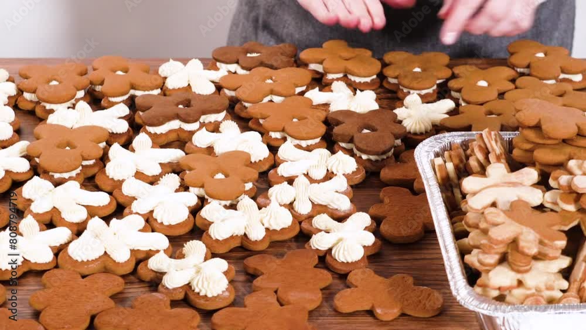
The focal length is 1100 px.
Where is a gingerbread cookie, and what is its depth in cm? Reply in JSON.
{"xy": [112, 246], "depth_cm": 74.6}
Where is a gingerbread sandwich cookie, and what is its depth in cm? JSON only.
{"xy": [62, 203], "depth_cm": 78.8}
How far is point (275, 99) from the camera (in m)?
0.954
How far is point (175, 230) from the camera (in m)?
0.782
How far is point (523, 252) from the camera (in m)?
0.672
